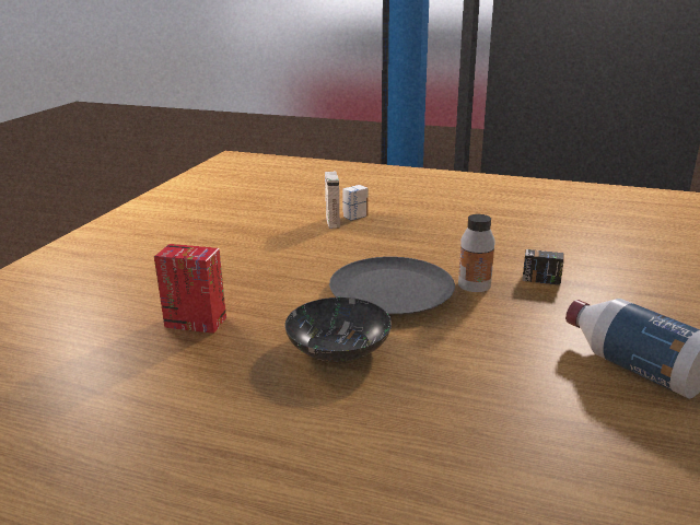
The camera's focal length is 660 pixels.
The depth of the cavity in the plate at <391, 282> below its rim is 1cm.
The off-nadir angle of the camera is 65 deg.
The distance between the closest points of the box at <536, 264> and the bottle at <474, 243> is 5cm.
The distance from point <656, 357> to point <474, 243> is 27cm.
